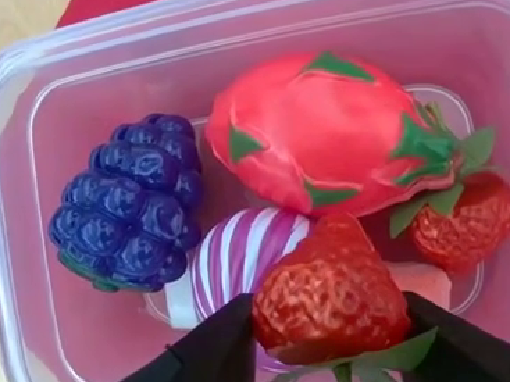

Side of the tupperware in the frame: right.
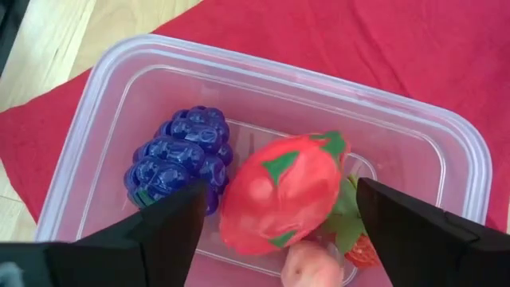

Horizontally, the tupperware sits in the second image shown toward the left.
